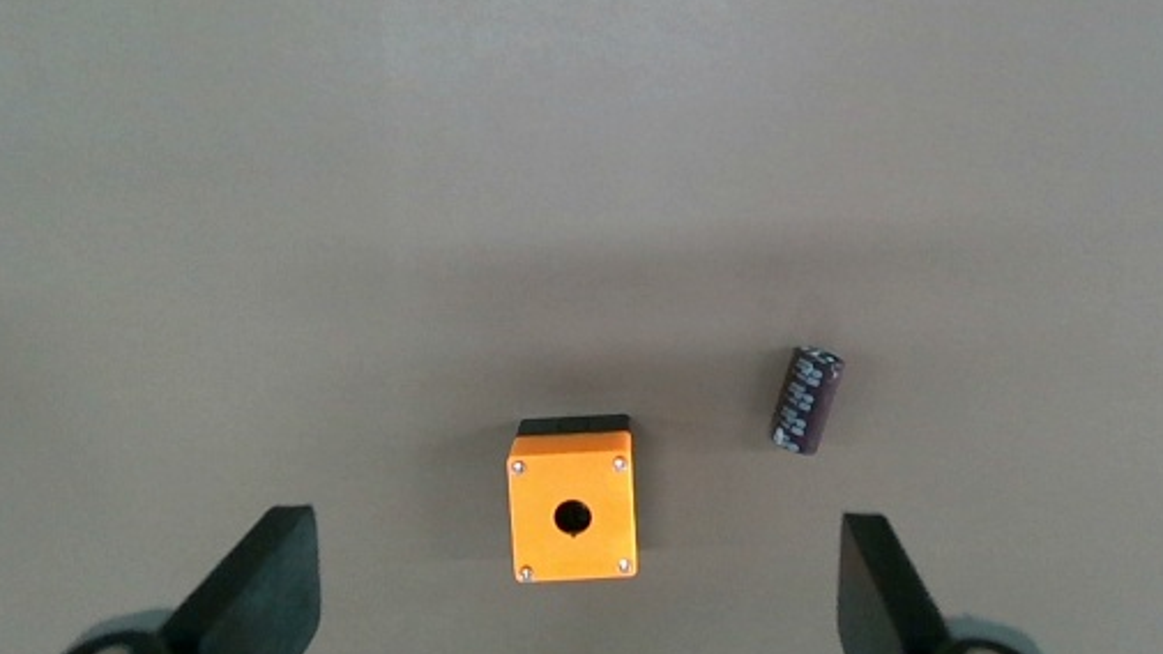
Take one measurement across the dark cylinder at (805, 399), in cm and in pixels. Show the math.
True size ≈ 6.5 cm
Endpoints: (789, 450), (822, 352)
Apparent size = √((822 − 789)² + (450 − 352)²) = 103 px
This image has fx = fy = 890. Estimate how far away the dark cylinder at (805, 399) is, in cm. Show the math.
Depth = focal length × true size / apparent size = 890 × 6.5 / 103 = 56.2 cm
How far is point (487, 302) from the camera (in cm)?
55.9
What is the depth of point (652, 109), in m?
0.547
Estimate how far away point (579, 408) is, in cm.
56.9
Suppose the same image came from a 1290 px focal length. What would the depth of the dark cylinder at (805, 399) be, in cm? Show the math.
Depth = focal length × true size / apparent size = 1290 × 6.5 / 103 = 81.4 cm
